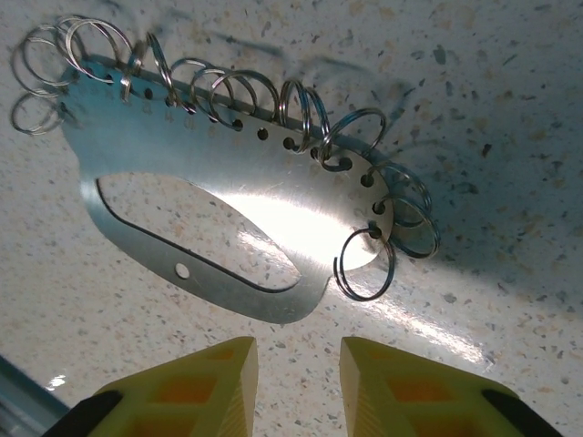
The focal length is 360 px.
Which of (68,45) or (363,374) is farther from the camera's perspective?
(68,45)

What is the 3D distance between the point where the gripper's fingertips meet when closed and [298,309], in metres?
0.046

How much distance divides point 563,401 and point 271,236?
0.109m

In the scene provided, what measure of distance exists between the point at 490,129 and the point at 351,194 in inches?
1.71

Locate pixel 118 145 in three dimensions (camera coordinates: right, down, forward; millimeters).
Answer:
(-73, -33, 150)

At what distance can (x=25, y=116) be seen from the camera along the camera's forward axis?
16.8 centimetres

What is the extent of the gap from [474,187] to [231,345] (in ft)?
0.264

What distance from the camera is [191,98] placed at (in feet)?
0.427

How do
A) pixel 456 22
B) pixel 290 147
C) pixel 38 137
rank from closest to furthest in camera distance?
pixel 456 22, pixel 290 147, pixel 38 137

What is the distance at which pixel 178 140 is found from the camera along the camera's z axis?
0.136m

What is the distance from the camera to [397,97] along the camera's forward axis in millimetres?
105

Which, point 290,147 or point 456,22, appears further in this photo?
point 290,147

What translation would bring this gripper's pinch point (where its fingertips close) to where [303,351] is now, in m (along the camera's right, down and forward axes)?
(0.003, 0.018, 0.052)

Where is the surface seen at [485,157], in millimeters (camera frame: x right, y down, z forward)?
(55, -18, 100)

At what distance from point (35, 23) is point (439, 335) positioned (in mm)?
202

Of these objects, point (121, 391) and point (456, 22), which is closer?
point (121, 391)

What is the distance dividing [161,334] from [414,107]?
0.152 metres

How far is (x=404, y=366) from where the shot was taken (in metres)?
0.072

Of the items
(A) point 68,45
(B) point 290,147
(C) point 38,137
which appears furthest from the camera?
(C) point 38,137

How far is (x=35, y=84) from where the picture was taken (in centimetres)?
16.0

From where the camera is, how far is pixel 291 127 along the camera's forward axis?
4.73 inches

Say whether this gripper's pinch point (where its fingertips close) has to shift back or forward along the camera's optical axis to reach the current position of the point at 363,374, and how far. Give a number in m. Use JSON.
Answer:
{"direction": "back", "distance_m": 0.024}

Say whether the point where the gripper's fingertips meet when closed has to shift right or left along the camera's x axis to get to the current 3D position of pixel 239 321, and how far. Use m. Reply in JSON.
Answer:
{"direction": "left", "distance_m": 0.024}

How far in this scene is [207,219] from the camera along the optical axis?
14.4 centimetres

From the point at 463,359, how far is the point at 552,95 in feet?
0.278

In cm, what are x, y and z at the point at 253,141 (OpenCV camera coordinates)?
(-1.4, -2.8, 12.4)

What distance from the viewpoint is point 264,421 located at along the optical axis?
0.165 m
